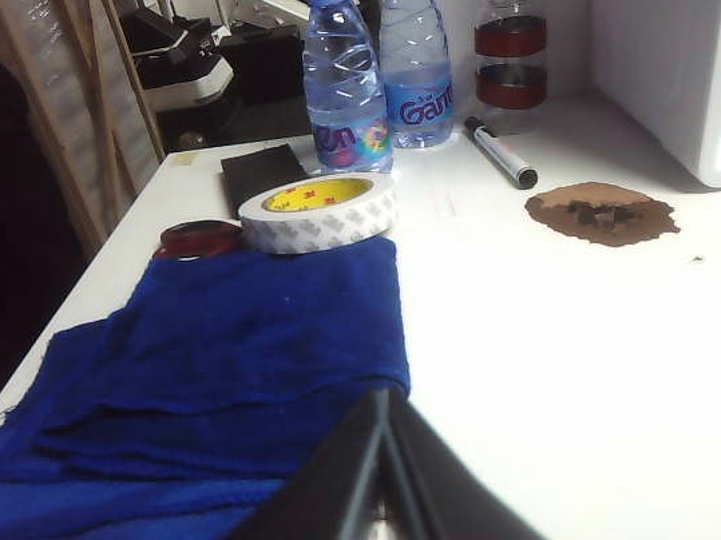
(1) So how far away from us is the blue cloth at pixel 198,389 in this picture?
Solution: 0.327 m
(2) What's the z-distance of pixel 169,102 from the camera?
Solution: 2.759 m
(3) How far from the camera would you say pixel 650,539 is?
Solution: 0.238 m
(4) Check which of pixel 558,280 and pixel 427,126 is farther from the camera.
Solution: pixel 427,126
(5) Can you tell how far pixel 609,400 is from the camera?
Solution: 0.292 m
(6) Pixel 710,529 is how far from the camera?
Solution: 0.235 m
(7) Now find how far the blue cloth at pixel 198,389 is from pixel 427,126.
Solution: 0.347 m
